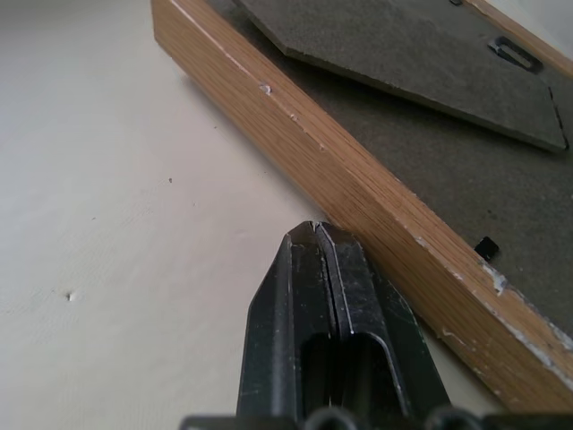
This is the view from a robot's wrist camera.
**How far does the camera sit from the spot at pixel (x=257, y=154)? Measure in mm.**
117

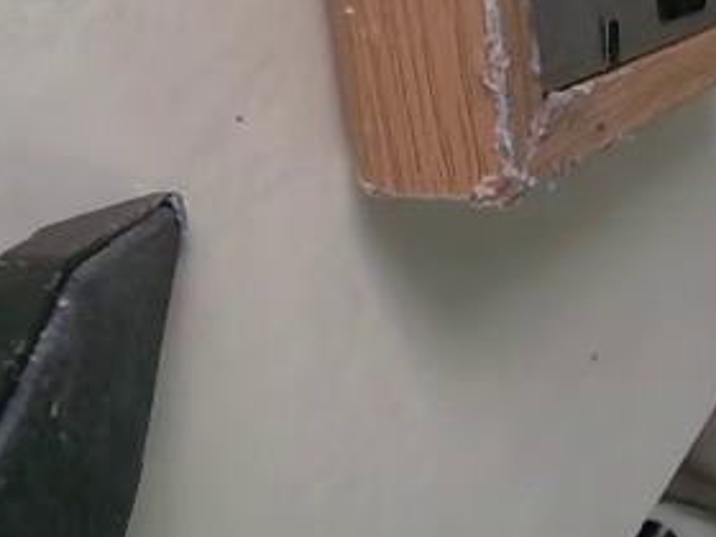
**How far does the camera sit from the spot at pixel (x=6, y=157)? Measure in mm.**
90

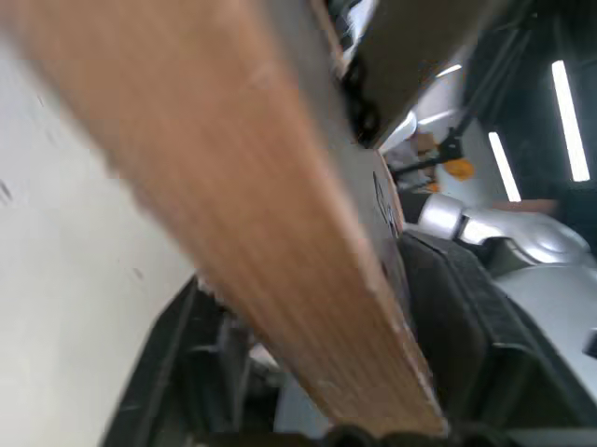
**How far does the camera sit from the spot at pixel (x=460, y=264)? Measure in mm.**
73

